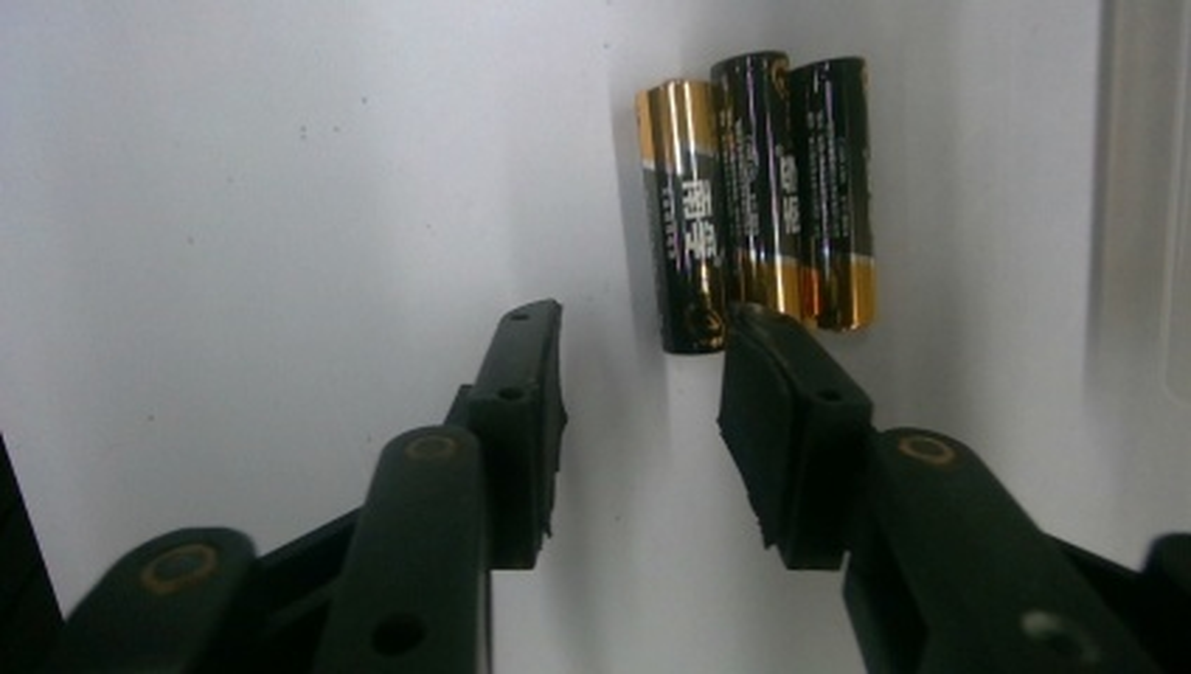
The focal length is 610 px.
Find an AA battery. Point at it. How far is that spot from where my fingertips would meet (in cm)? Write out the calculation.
Where the fingertips would meet: at (642, 372), depth ≈ 11.2 cm
AA battery: at (754, 133), depth ≈ 10.7 cm
Forward = object depth - fingertip depth = 10.7 - 11.2 = -0.5 cm
Right of the fingertips ≈ 1.9 cm
Down from the fingertips ≈ -4.2 cm
Straight-line distance = √(forward² + right² + down²) = √((-0.5)² + 1.9² + (-4.2)²) = 4.6 cm
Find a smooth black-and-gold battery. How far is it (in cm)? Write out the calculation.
Position in the image: (675, 122)
Edges: (671, 83), (700, 351)
Size in the image = √((700 - 671)² + (351 - 83)²) = 270 px
Physical size ≈ 4.9 cm
Distance from the camera = focal length · physical size / size in the image = 610 · 4.9 / 270 = 11.1 cm
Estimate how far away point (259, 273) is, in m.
0.119
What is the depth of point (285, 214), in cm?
11.7
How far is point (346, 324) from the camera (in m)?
0.122
